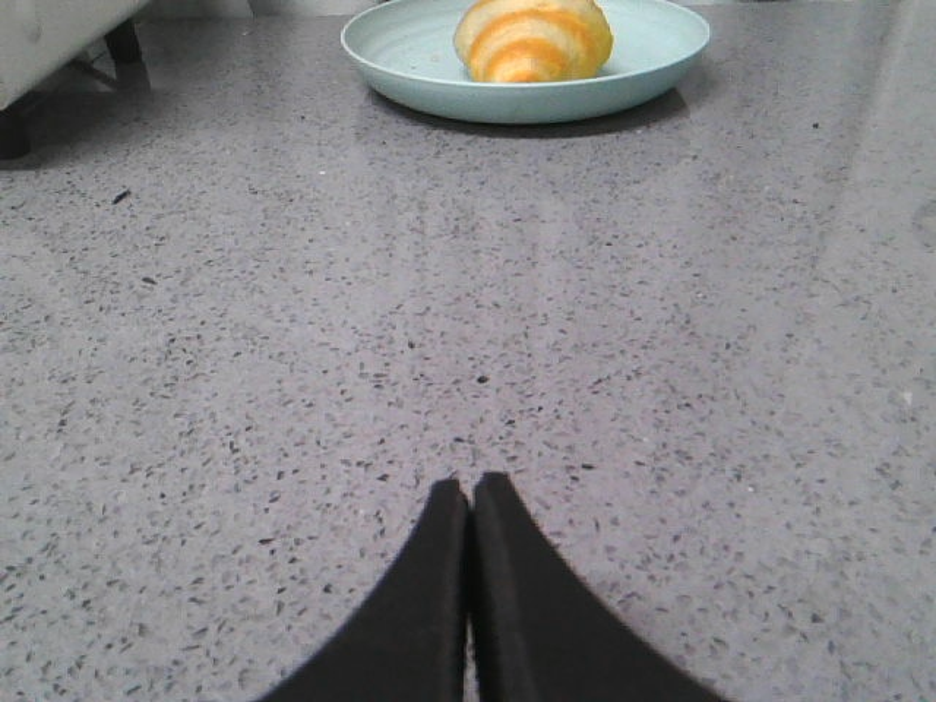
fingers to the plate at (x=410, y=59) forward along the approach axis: 37 cm
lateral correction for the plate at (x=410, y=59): Left
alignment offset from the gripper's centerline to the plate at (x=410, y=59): Left 3 cm, up 7 cm
